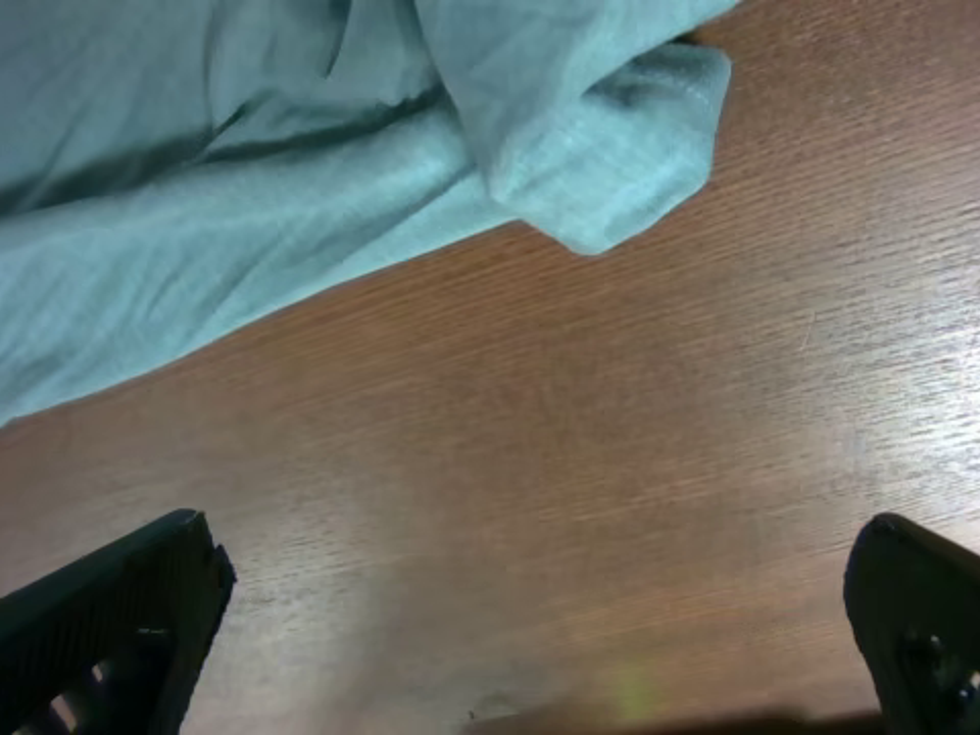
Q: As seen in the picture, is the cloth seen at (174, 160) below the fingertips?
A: No.
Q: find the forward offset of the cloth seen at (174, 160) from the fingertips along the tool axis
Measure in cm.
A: 16.1 cm.
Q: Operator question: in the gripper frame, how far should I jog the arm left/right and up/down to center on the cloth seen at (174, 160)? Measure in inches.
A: 4.9 in left, then 1.6 in up.
